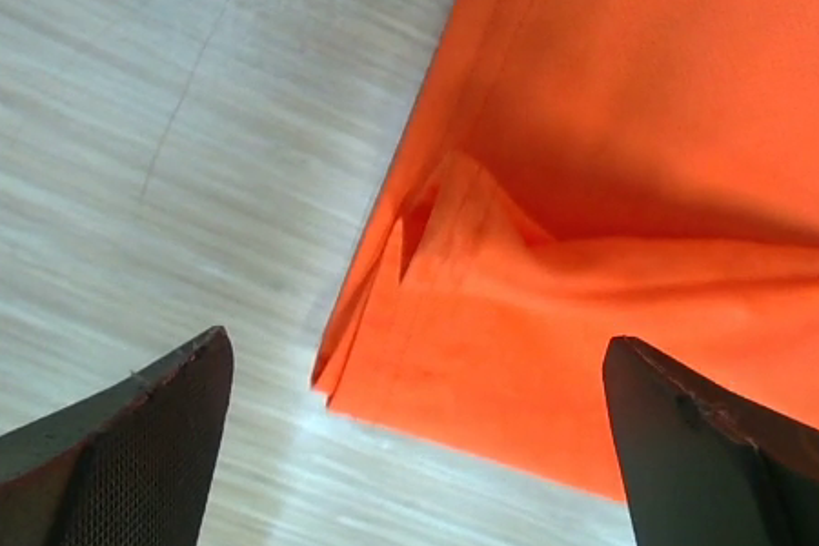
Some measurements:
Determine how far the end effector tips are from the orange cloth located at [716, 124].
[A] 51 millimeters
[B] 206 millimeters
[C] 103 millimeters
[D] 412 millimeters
C
